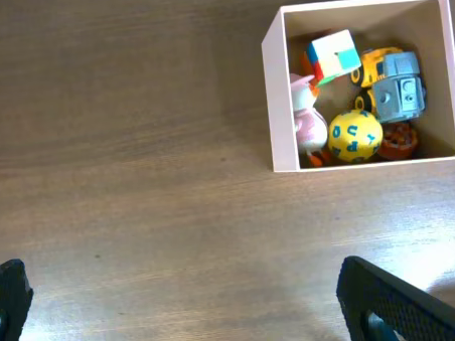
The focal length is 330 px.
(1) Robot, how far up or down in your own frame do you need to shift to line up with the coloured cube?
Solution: 8 mm up
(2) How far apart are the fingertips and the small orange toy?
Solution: 423 mm
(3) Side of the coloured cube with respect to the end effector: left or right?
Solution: right
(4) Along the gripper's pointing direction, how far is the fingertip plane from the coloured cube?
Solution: 355 mm
